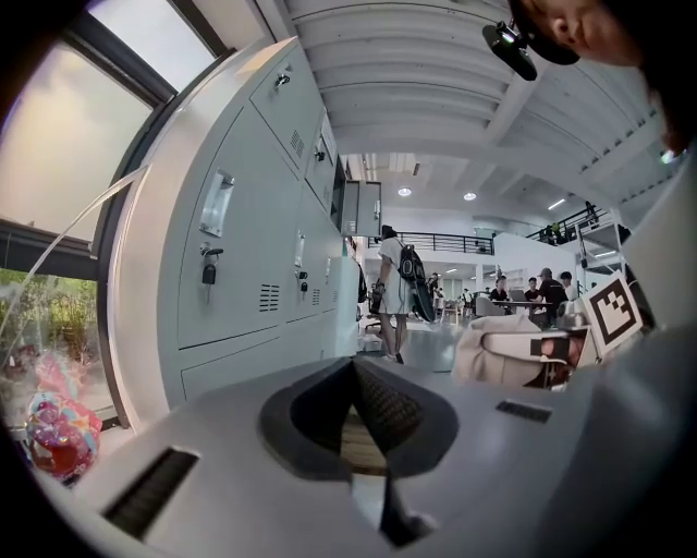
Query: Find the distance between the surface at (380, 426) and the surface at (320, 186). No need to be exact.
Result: about 706mm
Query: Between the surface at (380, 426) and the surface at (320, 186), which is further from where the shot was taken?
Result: the surface at (320, 186)
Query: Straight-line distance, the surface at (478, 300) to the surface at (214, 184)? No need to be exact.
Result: about 2916mm
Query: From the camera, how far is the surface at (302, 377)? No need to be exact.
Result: about 77mm
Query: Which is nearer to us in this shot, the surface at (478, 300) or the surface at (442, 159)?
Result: the surface at (478, 300)
